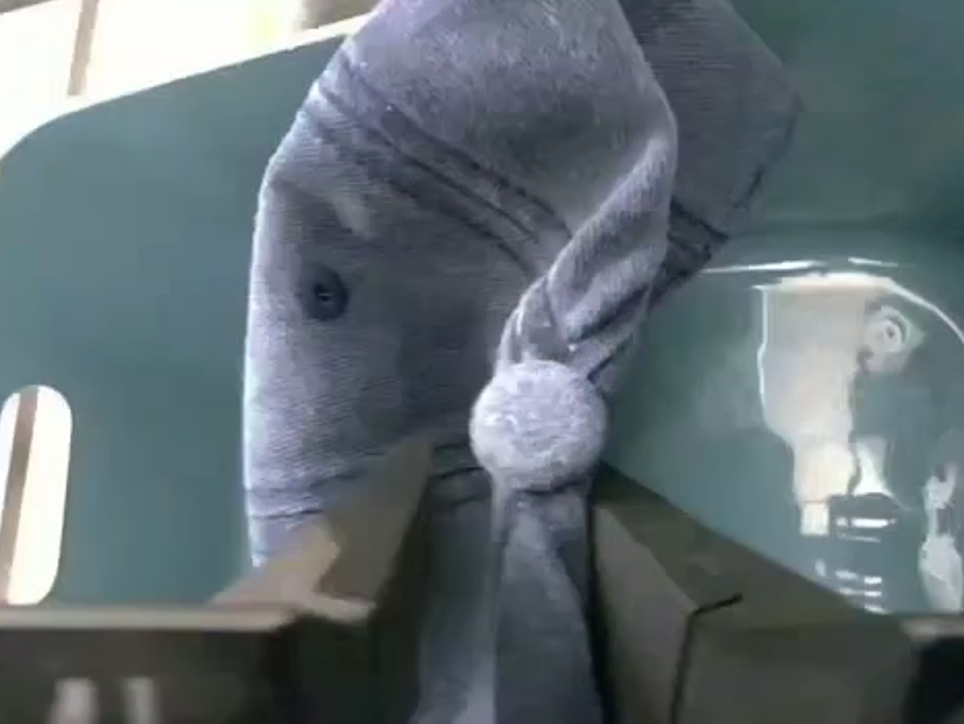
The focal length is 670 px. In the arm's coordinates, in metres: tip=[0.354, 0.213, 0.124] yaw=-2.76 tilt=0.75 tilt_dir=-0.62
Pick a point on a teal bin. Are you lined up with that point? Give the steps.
Teal bin: pixel (127, 334)
Going straight down, the gripper lands at: (500, 474)
Offset right in the picture: about -0.126 m
Offset up in the picture: about 0.048 m
Picture right, in the arm's axes = (cos(yaw), sin(yaw)) = (cos(-2.76), sin(-2.76)) = (-0.928, -0.372)
Picture up, in the arm's axes = (-sin(yaw), cos(yaw)) = (0.372, -0.928)
Move = offset right * picture right + offset up * picture up = -0.126 * (-0.928, -0.372) + 0.048 * (0.372, -0.928) = (0.135, 0.002) m
Target = tip + move = (0.354, 0.213) + (0.135, 0.002) = (0.489, 0.215) m
Length of the move = sqrt(0.135^2 + 0.002^2) = 0.135 m
Lined up (within 0.02 m)? 0.135 >= 0.02, so no
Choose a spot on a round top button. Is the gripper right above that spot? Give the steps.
Round top button: pixel (536, 418)
Going straight down, the gripper lands at: (500, 474)
Offset right in the picture: about 0.016 m
Offset up in the picture: about 0.003 m
Picture right, in the arm's axes = (cos(yaw), sin(yaw)) = (cos(-2.76), sin(-2.76)) = (-0.928, -0.372)
Picture up, in the arm's axes = (-sin(yaw), cos(yaw)) = (0.372, -0.928)
Move = offset right * picture right + offset up * picture up = 0.016 * (-0.928, -0.372) + 0.003 * (0.372, -0.928) = (-0.014, -0.009) m
Target = tip + move = (0.354, 0.213) + (-0.014, -0.009) = (0.340, 0.204) m
Length of the move = sqrt((-0.014)^2 + (-0.009)^2) = 0.017 m
Lined up (within 0.02 m)? 0.017 < 0.02, so yes
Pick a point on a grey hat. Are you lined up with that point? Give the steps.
Grey hat: pixel (456, 226)
Going straight down, the gripper lands at: (500, 474)
Offset right in the picture: about 0.002 m
Offset up in the picture: about 0.035 m
Picture right, in the arm's axes = (cos(yaw), sin(yaw)) = (cos(-2.76), sin(-2.76)) = (-0.928, -0.372)
Picture up, in the arm's axes = (-sin(yaw), cos(yaw)) = (0.372, -0.928)
Move = offset right * picture right + offset up * picture up = 0.002 * (-0.928, -0.372) + 0.035 * (0.372, -0.928) = (0.011, -0.033) m
Target = tip + move = (0.354, 0.213) + (0.011, -0.033) = (0.365, 0.180) m
Length of the move = sqrt(0.011^2 + (-0.033)^2) = 0.035 m
Lined up (within 0.02 m)? 0.035 >= 0.02, so no
